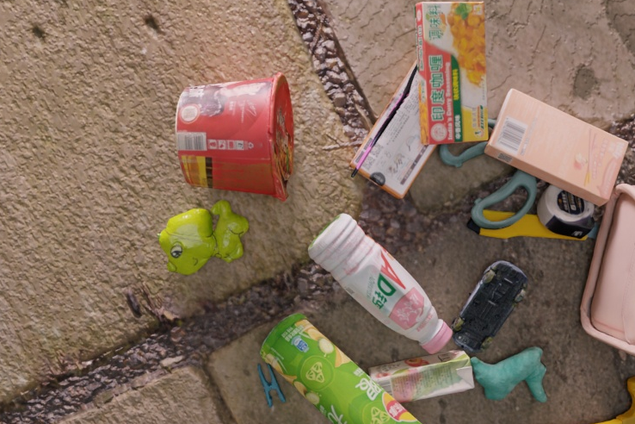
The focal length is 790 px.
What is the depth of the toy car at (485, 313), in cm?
96.9
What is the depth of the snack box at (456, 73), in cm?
90.4
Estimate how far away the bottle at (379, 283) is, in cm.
93.9
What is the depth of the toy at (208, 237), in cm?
92.6
